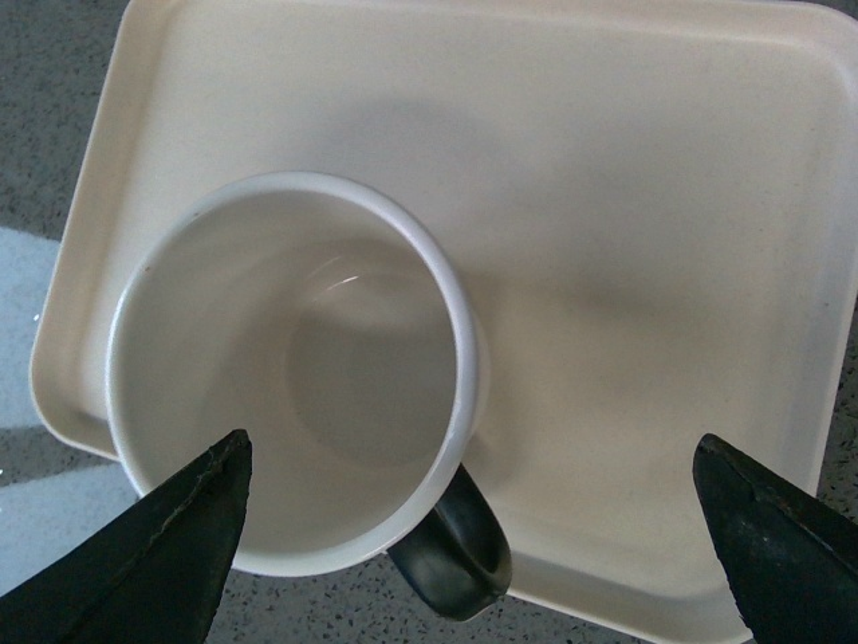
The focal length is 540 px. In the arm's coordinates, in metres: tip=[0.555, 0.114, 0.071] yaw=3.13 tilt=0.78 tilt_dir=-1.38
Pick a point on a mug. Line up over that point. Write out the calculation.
Mug: pixel (296, 314)
Going straight down, the gripper lands at: (501, 453)
Error right in the image ≈ -0.081 m
Error up in the image ≈ 0.054 m
Image right, in the arm's axes = (cos(yaw), sin(yaw)) = (cos(3.13), sin(3.13)) = (-1.000, 0.012)
Image up, in the arm's axes = (-sin(yaw), cos(yaw)) = (-0.012, -1.000)
Move = error right × image right + error up × image up = -0.081 × (-1.000, 0.012) + 0.054 × (-0.012, -1.000) = (0.080, -0.055) m
New position = tip + move = (0.555, 0.114) + (0.080, -0.055) = (0.635, 0.059) m
Distance to move = √(0.080² + (-0.055)²) = 0.097 m
Lined up to begin with (within 0.02 m)? 0.097 ≥ 0.02, so no
